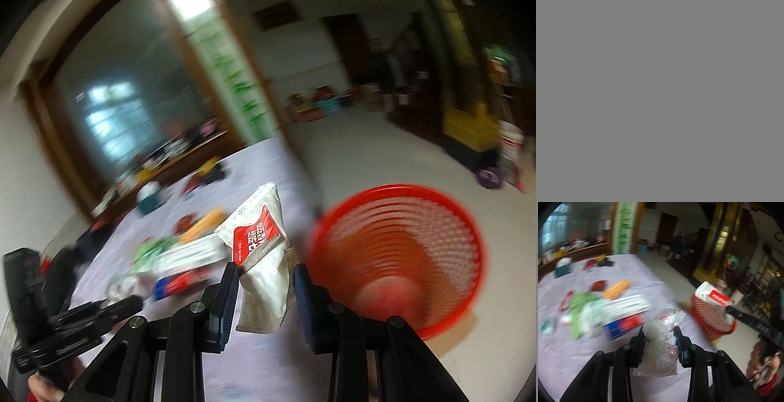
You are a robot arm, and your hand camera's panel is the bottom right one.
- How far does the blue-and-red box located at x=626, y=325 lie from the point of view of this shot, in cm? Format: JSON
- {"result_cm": 18.2}
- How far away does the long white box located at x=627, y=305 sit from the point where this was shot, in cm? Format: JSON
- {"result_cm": 20.9}
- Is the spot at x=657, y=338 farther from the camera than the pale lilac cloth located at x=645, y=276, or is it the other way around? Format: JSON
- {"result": "pale lilac cloth located at x=645, y=276"}
